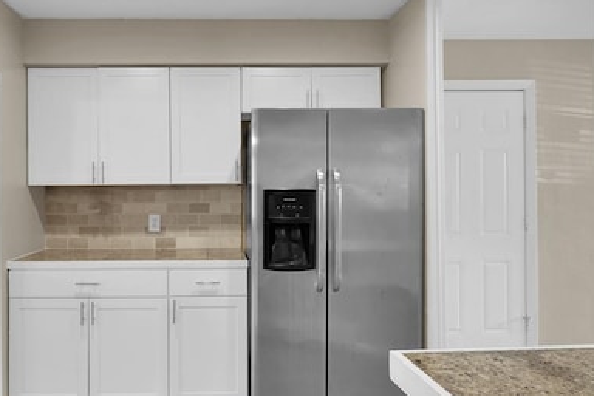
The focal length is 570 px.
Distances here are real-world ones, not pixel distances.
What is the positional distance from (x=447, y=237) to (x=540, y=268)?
0.67 meters

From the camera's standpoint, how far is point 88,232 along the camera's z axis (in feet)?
12.7

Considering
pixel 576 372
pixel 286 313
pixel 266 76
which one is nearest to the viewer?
pixel 576 372

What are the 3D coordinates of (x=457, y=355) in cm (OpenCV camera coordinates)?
(43, 42, 161)

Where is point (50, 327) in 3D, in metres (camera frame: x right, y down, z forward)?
(-1.44, 0.76, 3.21)

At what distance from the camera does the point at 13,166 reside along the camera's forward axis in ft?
10.6

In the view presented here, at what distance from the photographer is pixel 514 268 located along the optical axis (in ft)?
13.7

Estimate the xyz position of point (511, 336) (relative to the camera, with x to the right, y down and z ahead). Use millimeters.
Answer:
(1462, 957, 4177)

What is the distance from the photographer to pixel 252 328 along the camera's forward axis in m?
3.17

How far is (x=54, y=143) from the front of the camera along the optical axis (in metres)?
3.54

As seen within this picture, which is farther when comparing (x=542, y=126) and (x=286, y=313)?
(x=542, y=126)

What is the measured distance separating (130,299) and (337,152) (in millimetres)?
1473

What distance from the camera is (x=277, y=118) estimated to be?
3.15 meters

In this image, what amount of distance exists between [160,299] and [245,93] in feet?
4.63

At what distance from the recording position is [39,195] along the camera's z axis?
3.70 meters

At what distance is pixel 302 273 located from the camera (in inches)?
125

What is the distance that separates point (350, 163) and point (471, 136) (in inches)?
51.0

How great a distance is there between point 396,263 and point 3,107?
93.6 inches

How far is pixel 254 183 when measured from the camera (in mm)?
3136

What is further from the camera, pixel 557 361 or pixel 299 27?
pixel 299 27

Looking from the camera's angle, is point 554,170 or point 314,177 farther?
point 554,170

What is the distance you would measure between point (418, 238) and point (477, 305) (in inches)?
45.7

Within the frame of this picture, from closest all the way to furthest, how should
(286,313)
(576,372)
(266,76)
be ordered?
(576,372) → (286,313) → (266,76)
